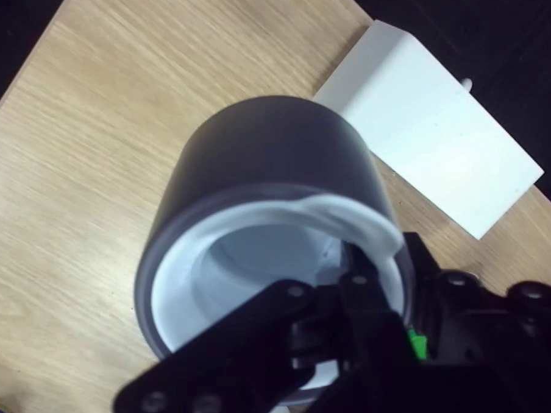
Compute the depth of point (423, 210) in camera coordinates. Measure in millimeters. 417 millimeters.
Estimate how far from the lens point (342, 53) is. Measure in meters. About 0.348 meters.
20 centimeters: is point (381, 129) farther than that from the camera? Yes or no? Yes.
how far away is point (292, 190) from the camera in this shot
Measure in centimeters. 12.9 centimeters, roughly.
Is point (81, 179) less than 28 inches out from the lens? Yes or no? Yes.
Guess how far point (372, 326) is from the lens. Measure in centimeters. It's about 9.7 centimeters away.
